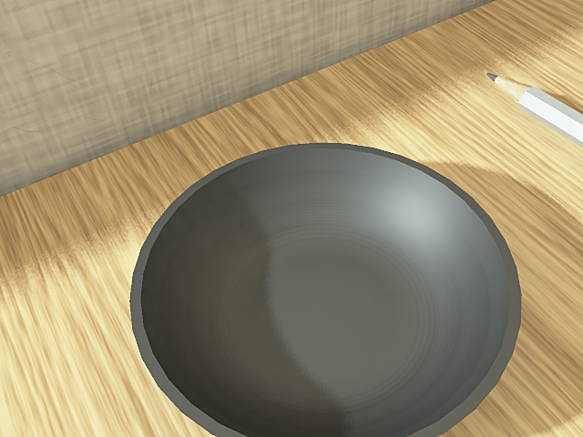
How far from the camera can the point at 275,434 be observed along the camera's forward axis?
0.488 ft

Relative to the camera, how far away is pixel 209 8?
0.231 m

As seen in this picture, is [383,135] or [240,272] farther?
[383,135]

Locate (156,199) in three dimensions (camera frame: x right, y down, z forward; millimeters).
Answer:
(-50, -7, 226)

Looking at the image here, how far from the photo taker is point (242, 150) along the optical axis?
0.794ft

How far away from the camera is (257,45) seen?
25.4cm

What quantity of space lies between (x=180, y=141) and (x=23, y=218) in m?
0.066

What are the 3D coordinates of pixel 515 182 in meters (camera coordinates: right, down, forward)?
(0.082, -0.013, 0.225)

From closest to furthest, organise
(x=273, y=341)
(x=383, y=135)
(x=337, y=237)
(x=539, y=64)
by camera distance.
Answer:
(x=273, y=341) → (x=337, y=237) → (x=383, y=135) → (x=539, y=64)

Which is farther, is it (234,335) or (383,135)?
(383,135)

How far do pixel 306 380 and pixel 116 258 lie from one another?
8.1cm

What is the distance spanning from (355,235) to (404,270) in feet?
0.068

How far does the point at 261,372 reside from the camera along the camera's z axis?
17.3cm

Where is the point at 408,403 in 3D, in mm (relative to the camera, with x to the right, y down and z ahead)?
(31, 48, 159)

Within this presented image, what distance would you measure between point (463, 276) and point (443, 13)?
171mm

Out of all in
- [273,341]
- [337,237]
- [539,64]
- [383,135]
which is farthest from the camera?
[539,64]

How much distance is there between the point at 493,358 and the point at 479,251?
38 mm

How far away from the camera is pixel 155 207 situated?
0.733 feet

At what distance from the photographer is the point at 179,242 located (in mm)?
188

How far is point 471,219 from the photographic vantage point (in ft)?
0.602

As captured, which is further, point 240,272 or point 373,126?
point 373,126

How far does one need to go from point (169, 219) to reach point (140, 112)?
0.252 feet

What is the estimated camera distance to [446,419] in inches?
5.55
